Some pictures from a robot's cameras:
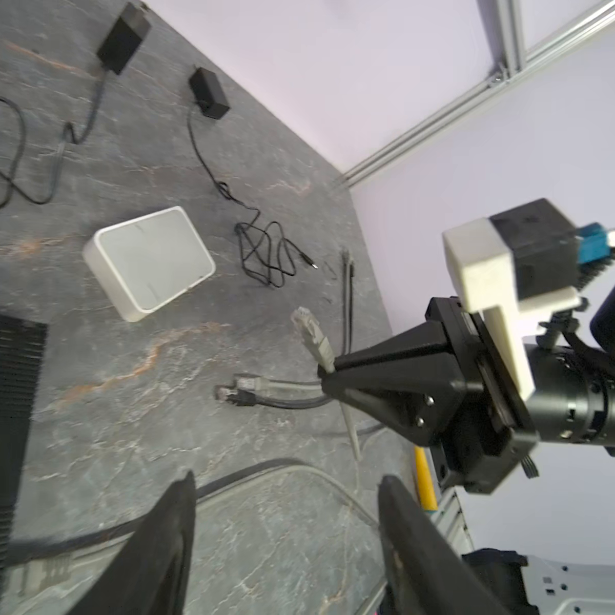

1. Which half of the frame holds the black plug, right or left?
Left.
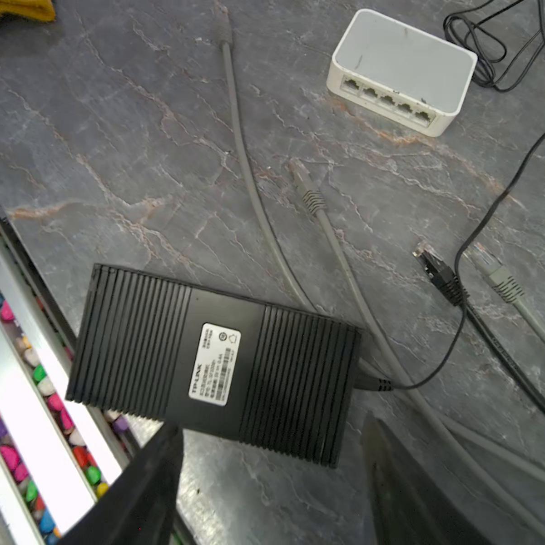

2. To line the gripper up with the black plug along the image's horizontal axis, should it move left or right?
Right.
